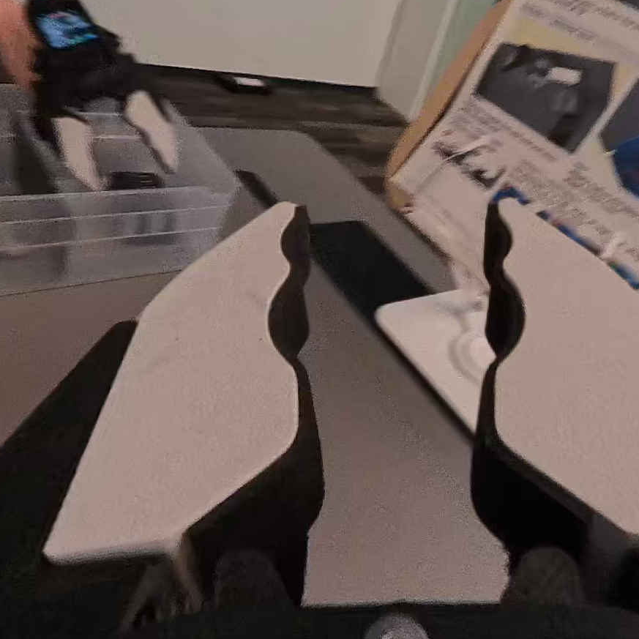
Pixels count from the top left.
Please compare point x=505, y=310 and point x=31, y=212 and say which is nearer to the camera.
Point x=505, y=310

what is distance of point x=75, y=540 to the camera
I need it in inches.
About 2.8 inches

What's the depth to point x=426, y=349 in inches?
About 23.4 inches

